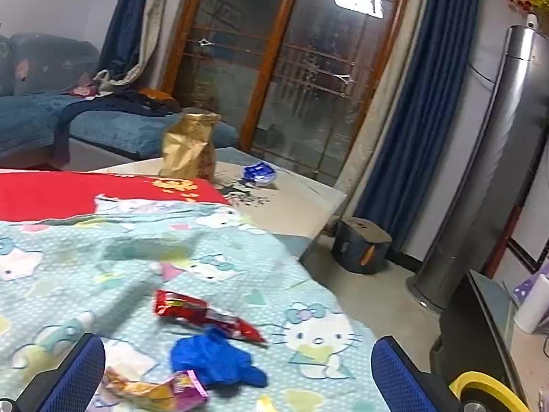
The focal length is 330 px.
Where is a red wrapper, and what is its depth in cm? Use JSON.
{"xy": [173, 306], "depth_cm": 29.3}
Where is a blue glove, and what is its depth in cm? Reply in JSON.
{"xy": [206, 355], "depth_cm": 24.9}
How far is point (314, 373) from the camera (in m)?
0.285
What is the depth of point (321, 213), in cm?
124.3
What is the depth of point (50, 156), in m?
1.816
